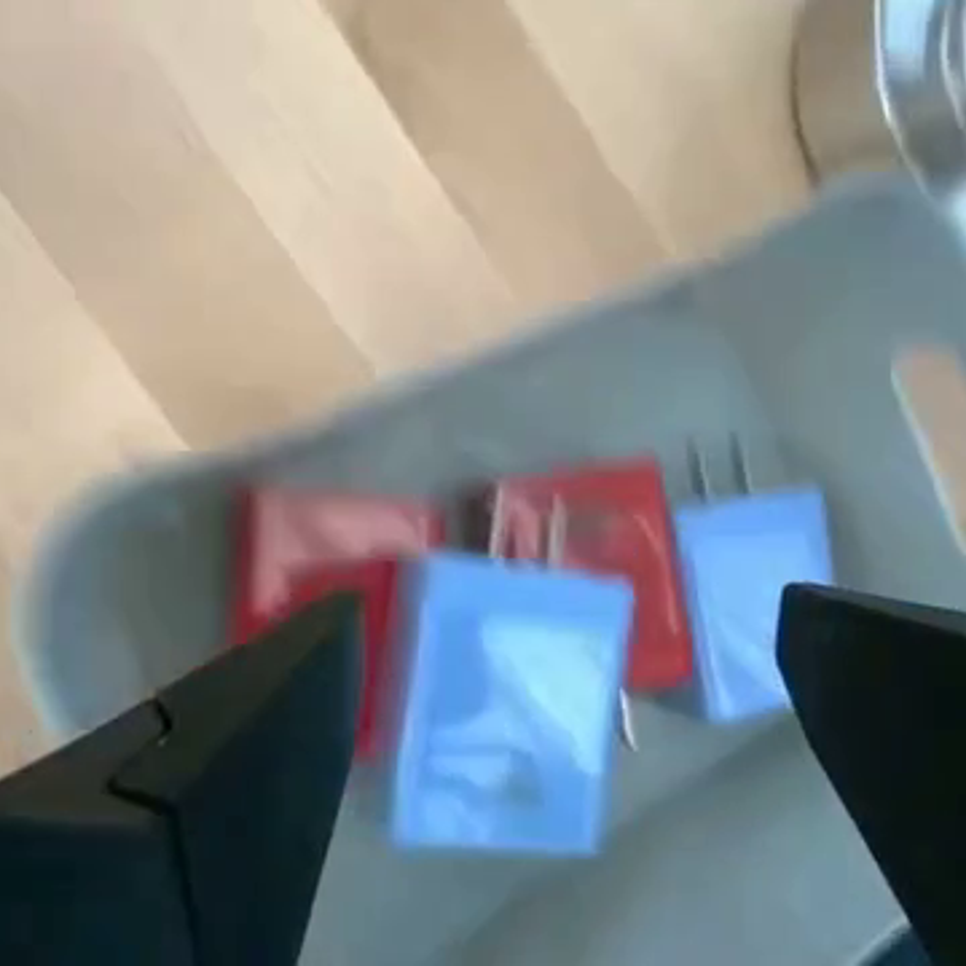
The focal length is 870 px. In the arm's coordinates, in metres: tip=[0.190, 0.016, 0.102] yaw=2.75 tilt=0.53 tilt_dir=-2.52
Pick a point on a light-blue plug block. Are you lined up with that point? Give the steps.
Light-blue plug block: at (513, 634)
Spot straight below the gripper: (457, 598)
Error right in the picture ~ 0.012 m
Error up in the picture ~ -0.007 m
Picture right, in the arm's axes = (cos(yaw), sin(yaw)) = (cos(2.75), sin(2.75)) = (-0.924, 0.382)
Picture up, in the arm's axes = (-sin(yaw), cos(yaw)) = (-0.382, -0.924)
Move = error right * picture right + error up * picture up = 0.012 * (-0.924, 0.382) + (-0.007) * (-0.382, -0.924) = (-0.008, 0.011) m
Goal = tip + move = (0.190, 0.016) + (-0.008, 0.011) = (0.182, 0.027) m
Length of the move = sqrt((-0.008)**2 + 0.011**2) = 0.014 m
Lined up (within 0.02 m)? 0.014 < 0.02, so yes
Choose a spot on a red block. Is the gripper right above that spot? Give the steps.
Red block: at (615, 538)
Spot straight below the gripper: (457, 598)
Error right in the picture ~ 0.046 m
Error up in the picture ~ 0.012 m
Picture right, in the arm's axes = (cos(yaw), sin(yaw)) = (cos(2.75), sin(2.75)) = (-0.924, 0.382)
Picture up, in the arm's axes = (-sin(yaw), cos(yaw)) = (-0.382, -0.924)
Move = error right * picture right + error up * picture up = 0.046 * (-0.924, 0.382) + 0.012 * (-0.382, -0.924) = (-0.047, 0.006) m
Goal = tip + move = (0.190, 0.016) + (-0.047, 0.006) = (0.143, 0.022) m
Length of the move = sqrt((-0.047)**2 + 0.006**2) = 0.047 m
Lined up (within 0.02 m)? 0.047 >= 0.02, so no
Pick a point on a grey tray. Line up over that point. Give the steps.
Grey tray: at (752, 347)
Spot straight below the gripper: (457, 598)
Error right in the picture ~ 0.101 m
Error up in the picture ~ 0.069 m
Picture right, in the arm's axes = (cos(yaw), sin(yaw)) = (cos(2.75), sin(2.75)) = (-0.924, 0.382)
Picture up, in the arm's axes = (-sin(yaw), cos(yaw)) = (-0.382, -0.924)
Move = error right * picture right + error up * picture up = 0.101 * (-0.924, 0.382) + 0.069 * (-0.382, -0.924) = (-0.120, -0.025) m
Goal = tip + move = (0.190, 0.016) + (-0.120, -0.025) = (0.070, -0.009) m
Length of the move = sqrt((-0.120)**2 + (-0.025)**2) = 0.123 m
Lined up to begin with (within 0.02 m)? 0.123 >= 0.02, so no
